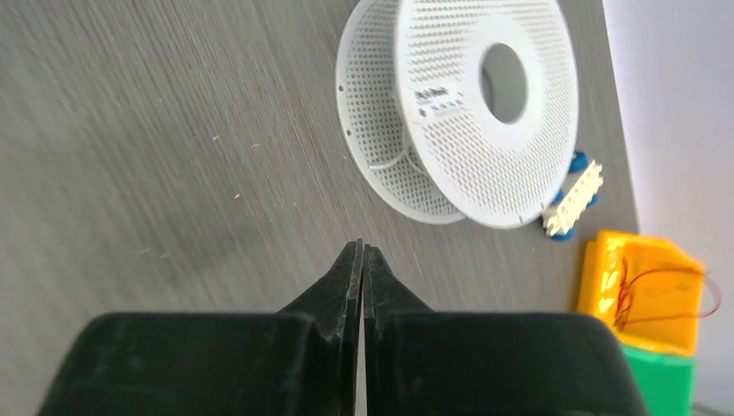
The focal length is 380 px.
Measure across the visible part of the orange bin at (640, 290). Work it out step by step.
Physical span ≈ 12.0 cm
Edges: (633, 346), (649, 237)
Apparent span = √((649 - 633)² + (346 - 237)²) = 110 px
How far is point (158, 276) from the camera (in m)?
0.194
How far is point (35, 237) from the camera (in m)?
0.166
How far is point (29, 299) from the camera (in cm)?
16.5
